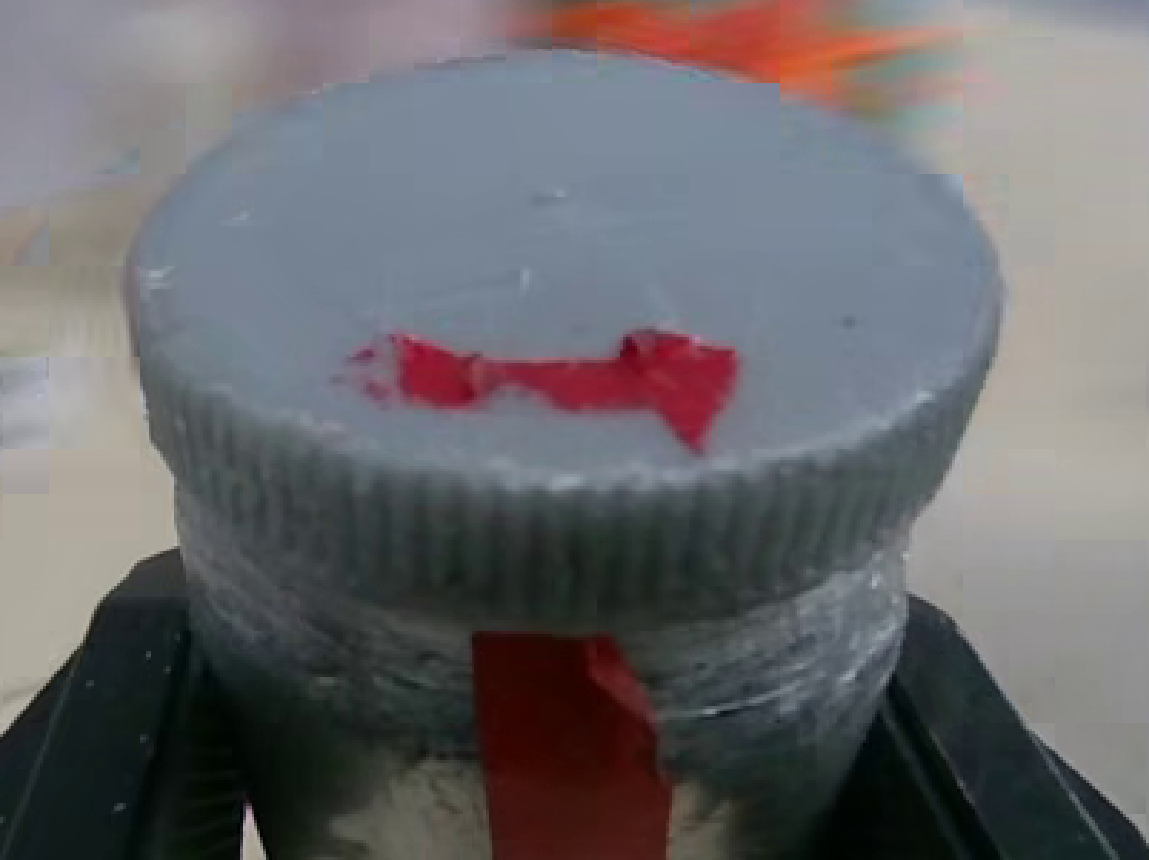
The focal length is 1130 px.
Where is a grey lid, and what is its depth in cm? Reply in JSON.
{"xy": [538, 201], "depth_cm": 6.6}
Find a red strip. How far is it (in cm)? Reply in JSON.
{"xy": [575, 787], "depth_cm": 5.9}
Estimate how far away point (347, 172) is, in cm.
7.0
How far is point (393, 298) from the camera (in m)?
0.060
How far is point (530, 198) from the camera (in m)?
0.067
